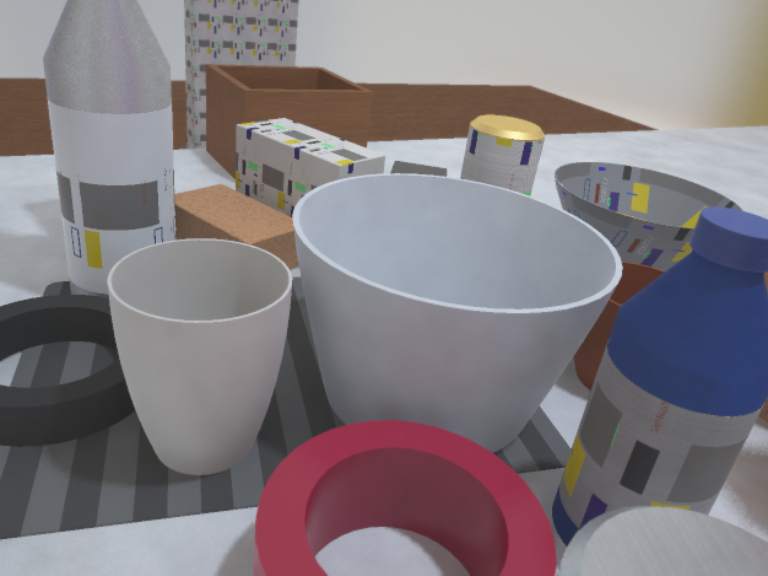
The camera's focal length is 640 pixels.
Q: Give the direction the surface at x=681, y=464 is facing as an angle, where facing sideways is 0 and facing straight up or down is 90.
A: around 0°
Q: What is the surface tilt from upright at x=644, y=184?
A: around 27°
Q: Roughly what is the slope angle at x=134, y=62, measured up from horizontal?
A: around 64°
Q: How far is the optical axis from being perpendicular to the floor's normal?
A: around 28°
